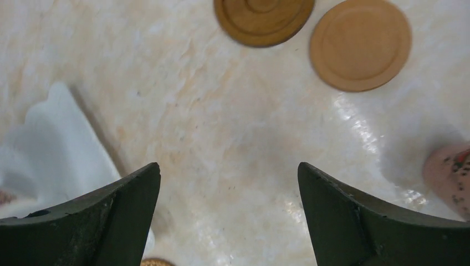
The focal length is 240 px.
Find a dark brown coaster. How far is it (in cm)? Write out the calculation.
Pixel: (263, 17)
Edge pixels: (219, 23), (305, 23)
Size in the image = 305 − 219 = 86 px
True size ≈ 9.2 cm
Distance from the camera = focal length × true size ÷ size in the image = 240 × 9.2 ÷ 86 = 25.7 cm
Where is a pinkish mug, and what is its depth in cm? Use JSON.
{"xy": [451, 172], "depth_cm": 16.1}
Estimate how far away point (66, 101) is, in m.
0.314
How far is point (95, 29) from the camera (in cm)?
32.1
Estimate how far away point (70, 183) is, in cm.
32.9
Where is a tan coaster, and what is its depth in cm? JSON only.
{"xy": [360, 44], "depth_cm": 23.2}
